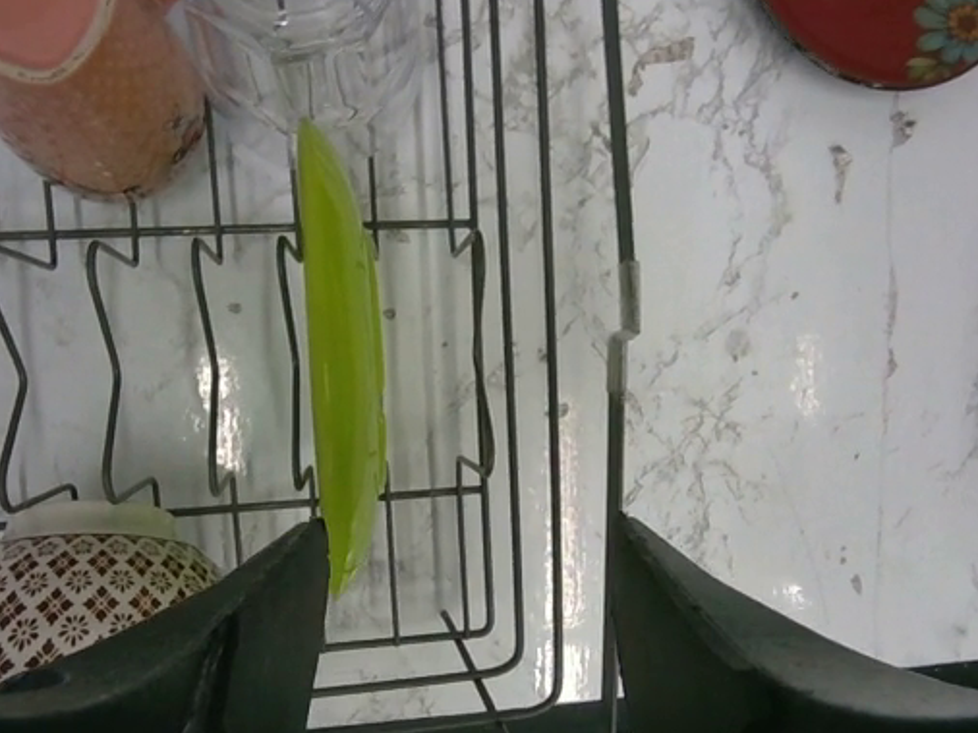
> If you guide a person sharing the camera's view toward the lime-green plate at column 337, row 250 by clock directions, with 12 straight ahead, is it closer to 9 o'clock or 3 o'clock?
9 o'clock
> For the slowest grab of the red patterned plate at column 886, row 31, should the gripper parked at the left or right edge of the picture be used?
left
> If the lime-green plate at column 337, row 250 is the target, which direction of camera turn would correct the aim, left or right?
left
